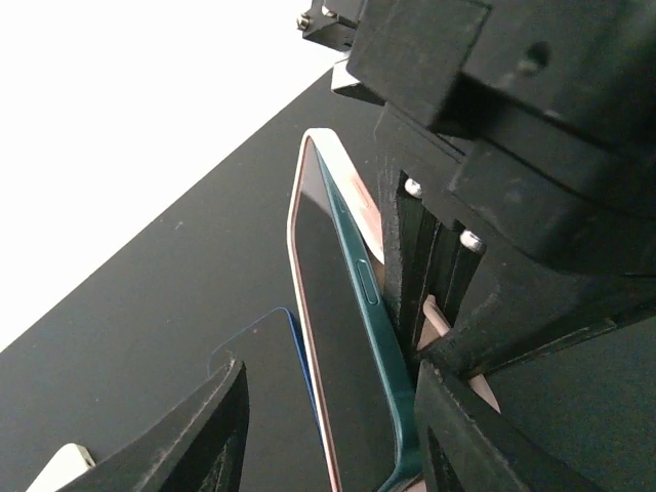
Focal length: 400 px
- distance gripper fingertips→the phone near (363, 390)? (Unit: millimetres) Roughly is fine. Just the number.
= 29
